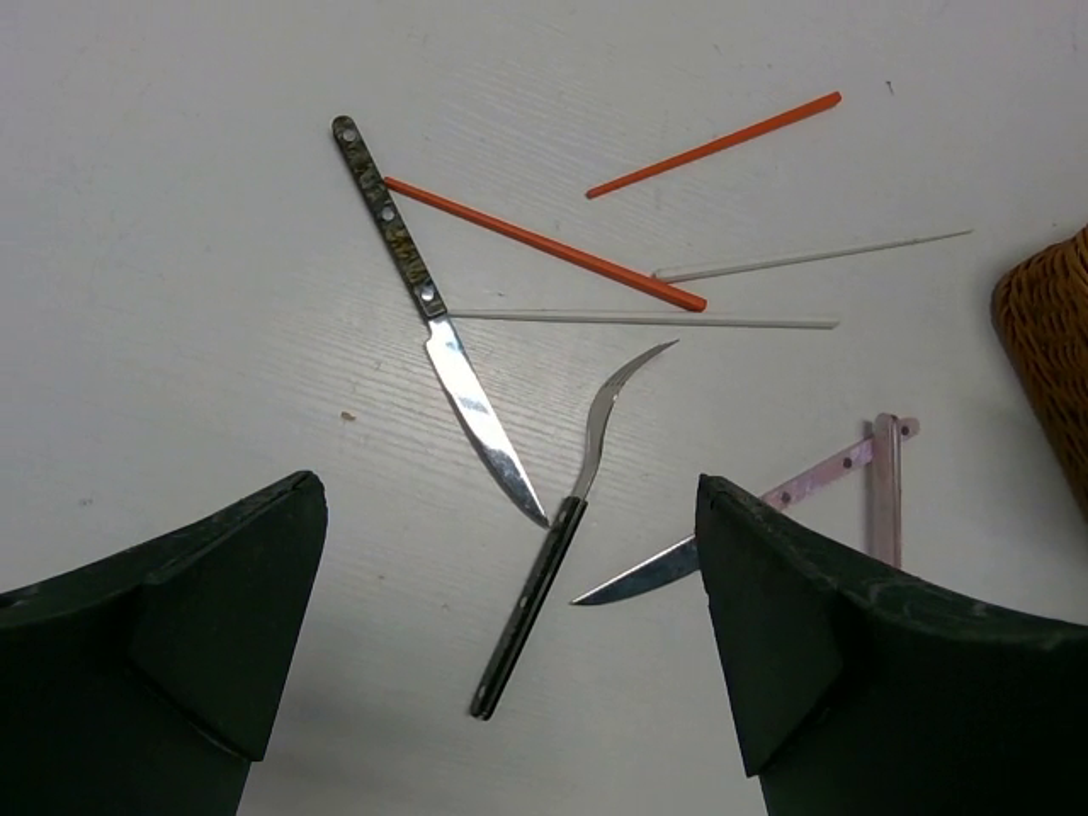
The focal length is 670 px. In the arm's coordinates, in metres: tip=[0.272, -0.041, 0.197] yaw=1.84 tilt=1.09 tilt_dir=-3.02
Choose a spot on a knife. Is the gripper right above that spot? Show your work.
Knife: pixel (447, 356)
Going straight down, the gripper lands at: (422, 517)
Error right in the picture ≈ 0.010 m
Error up in the picture ≈ 0.081 m
Picture right, in the arm's axes = (cos(yaw), sin(yaw)) = (cos(1.84), sin(1.84)) = (-0.266, 0.964)
Picture up, in the arm's axes = (-sin(yaw), cos(yaw)) = (-0.964, -0.266)
Move = error right × picture right + error up × picture up = 0.010 × (-0.266, 0.964) + 0.081 × (-0.964, -0.266) = (-0.081, -0.012) m
Goal = tip + move = (0.272, -0.041) + (-0.081, -0.012) = (0.191, -0.053) m
Length of the move = √((-0.081)² + (-0.012)²) = 0.082 m
Lined up (within 0.02 m)? 0.082 ≥ 0.02, so no
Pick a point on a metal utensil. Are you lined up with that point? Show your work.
Metal utensil: pixel (546, 568)
Going straight down, the gripper lands at: (422, 517)
Error right in the picture ≈ 0.061 m
Error up in the picture ≈ -0.025 m
Picture right, in the arm's axes = (cos(yaw), sin(yaw)) = (cos(1.84), sin(1.84)) = (-0.266, 0.964)
Picture up, in the arm's axes = (-sin(yaw), cos(yaw)) = (-0.964, -0.266)
Move = error right × picture right + error up × picture up = 0.061 × (-0.266, 0.964) + (-0.025) × (-0.964, -0.266) = (0.008, 0.065) m
Goal = tip + move = (0.272, -0.041) + (0.008, 0.065) = (0.280, 0.024) m
Length of the move = √(0.008² + 0.065²) = 0.065 m
Lined up (within 0.02 m)? 0.065 ≥ 0.02, so no
